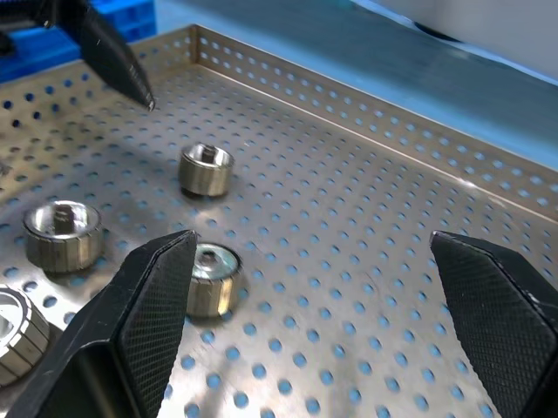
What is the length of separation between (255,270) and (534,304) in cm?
15.6

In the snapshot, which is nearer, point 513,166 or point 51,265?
point 51,265

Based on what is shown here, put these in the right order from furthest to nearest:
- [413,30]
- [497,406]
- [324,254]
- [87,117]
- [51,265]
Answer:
[413,30] > [87,117] > [324,254] > [51,265] > [497,406]

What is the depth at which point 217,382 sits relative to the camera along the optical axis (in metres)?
0.160

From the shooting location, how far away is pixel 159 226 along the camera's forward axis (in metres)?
0.215

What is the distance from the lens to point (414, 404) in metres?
0.165

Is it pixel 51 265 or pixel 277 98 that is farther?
pixel 277 98

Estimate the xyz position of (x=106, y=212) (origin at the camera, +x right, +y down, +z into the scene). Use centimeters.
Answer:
(-10.4, 0.3, 21.4)

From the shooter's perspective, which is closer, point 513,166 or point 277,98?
point 513,166

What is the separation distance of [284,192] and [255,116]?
0.096 metres

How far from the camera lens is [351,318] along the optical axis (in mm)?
193

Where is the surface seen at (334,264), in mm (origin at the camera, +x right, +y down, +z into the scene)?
(39, 36, 216)

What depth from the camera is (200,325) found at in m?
0.178

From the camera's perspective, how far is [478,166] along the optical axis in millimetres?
280

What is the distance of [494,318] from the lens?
7.2 cm

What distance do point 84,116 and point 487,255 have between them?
0.290 m

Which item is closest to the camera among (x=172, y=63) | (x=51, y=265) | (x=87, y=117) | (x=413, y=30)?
(x=51, y=265)

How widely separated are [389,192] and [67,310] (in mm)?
228

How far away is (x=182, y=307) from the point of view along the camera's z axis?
3.45 inches

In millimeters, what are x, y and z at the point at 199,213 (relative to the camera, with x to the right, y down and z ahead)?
(-49, 4, 228)

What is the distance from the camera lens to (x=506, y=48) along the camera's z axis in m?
0.504

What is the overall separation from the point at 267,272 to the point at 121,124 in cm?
17.1

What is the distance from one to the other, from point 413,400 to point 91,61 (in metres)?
0.237
